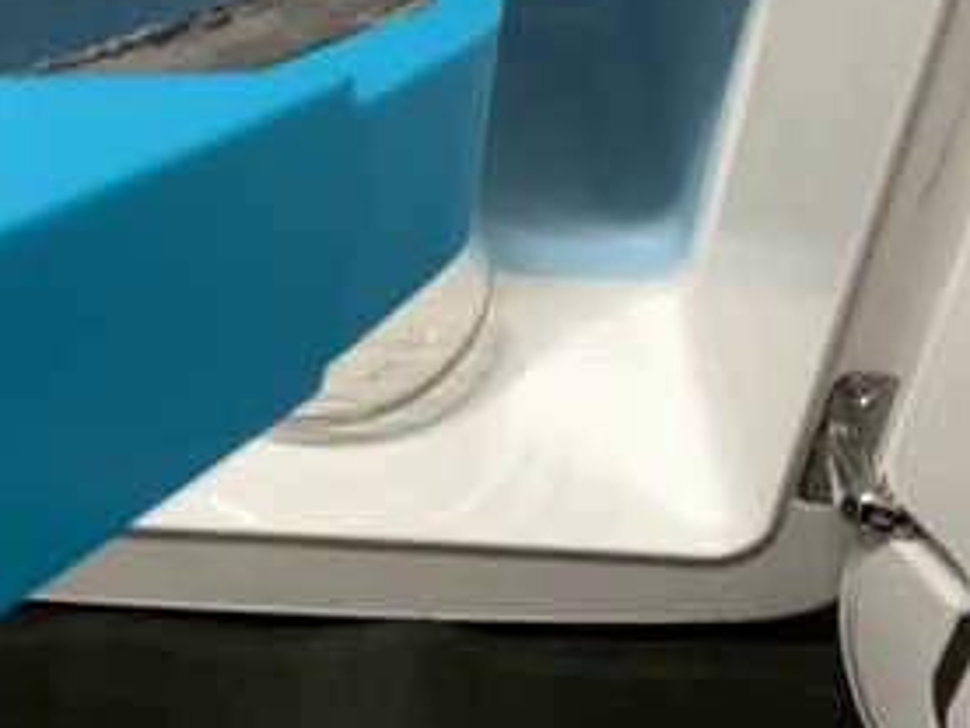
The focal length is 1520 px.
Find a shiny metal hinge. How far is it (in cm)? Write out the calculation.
Pixel: (849, 439)
Endpoints: (844, 377), (860, 530)
Size in pixels = √((860 - 844)² + (530 - 377)²) = 154 px
Real size ≈ 2.7 cm
Distance from the camera = focal length · real size / size in pixels = 1520 · 2.7 / 154 = 26.6 cm
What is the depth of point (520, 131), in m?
0.418
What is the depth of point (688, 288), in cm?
36.0
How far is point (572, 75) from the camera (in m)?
0.441
